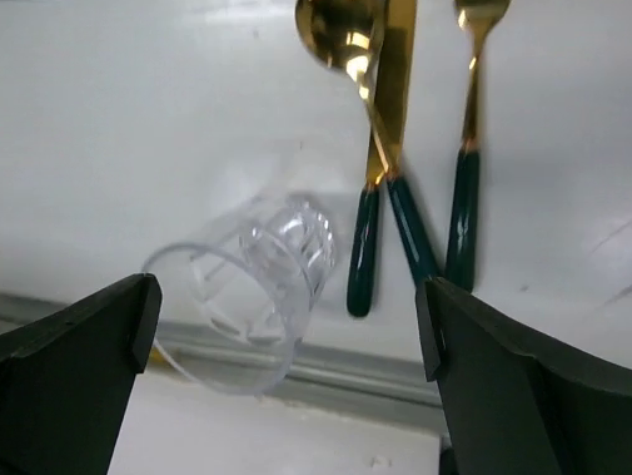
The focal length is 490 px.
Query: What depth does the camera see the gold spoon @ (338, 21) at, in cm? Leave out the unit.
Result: 22.7
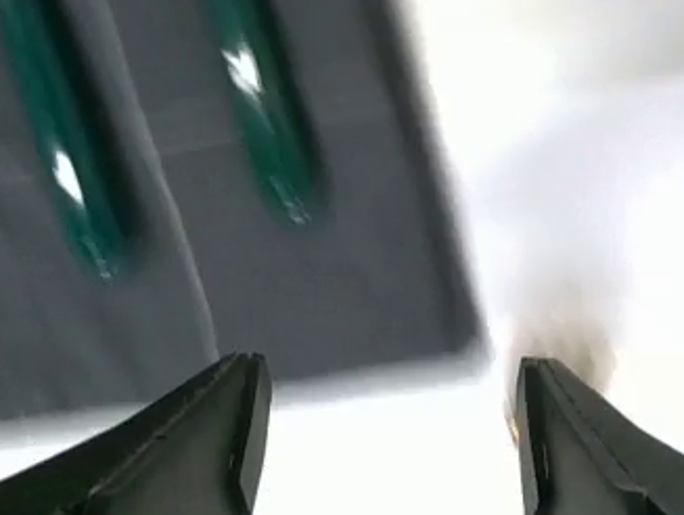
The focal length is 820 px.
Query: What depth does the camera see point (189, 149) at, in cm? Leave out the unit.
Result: 20.9
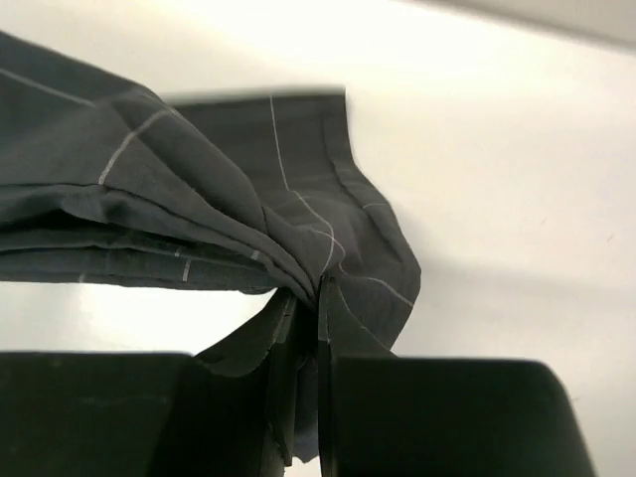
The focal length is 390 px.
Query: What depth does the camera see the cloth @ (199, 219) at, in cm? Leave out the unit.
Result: 12.1
